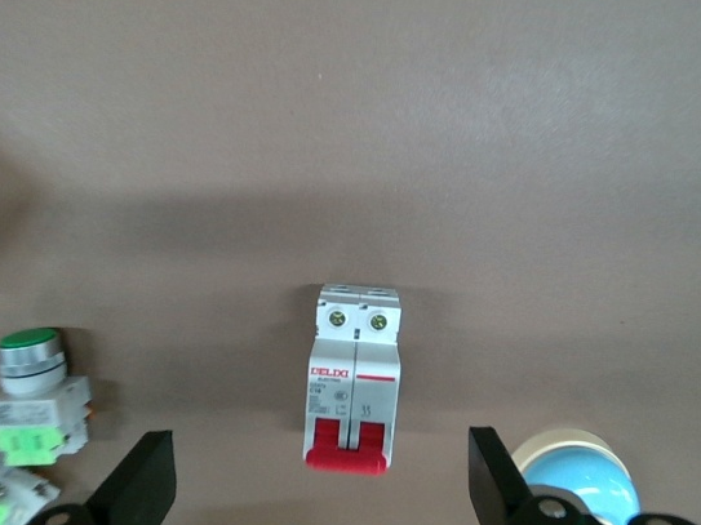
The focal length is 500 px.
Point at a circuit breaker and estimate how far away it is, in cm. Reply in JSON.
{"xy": [354, 377], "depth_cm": 19.8}
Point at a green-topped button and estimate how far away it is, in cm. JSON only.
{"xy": [29, 385], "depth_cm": 24.2}
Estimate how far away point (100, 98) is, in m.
0.241
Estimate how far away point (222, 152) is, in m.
0.245
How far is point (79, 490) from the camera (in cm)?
28.2
